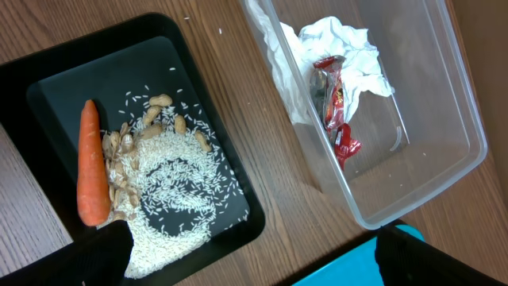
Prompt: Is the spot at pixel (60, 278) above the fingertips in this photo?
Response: No.

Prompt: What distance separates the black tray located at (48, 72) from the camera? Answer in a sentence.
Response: The camera is separated from the black tray located at (48, 72) by 0.269 m.

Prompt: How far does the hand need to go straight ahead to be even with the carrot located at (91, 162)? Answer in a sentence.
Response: The axial distance from the jaws to the carrot located at (91, 162) is 0.162 m.

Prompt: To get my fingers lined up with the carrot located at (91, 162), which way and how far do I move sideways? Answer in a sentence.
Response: The sideways correction needed to align the end effector with the carrot located at (91, 162) is 0.172 m to the left.

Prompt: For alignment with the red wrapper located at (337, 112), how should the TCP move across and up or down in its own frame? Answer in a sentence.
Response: In the gripper's own frame, pointing the fingers straight at the red wrapper located at (337, 112) calls for a shift of 0.096 m to the right and 0.026 m down.

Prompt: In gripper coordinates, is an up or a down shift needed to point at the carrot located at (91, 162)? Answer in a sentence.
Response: To aim directly at the carrot located at (91, 162), the end effector must shift, in its own frame, down.

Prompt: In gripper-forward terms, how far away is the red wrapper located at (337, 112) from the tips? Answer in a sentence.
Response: To be level with the red wrapper located at (337, 112), the gripper must still advance 0.214 m.

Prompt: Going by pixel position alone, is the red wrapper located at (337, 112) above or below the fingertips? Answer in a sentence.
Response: The red wrapper located at (337, 112) appears above the fingertips in the picture.

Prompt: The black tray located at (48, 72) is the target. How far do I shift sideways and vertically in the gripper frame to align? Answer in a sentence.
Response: Aligning the claw with the black tray located at (48, 72) in the gripper's own frame takes 0.218 m to the left and 0.022 m up.

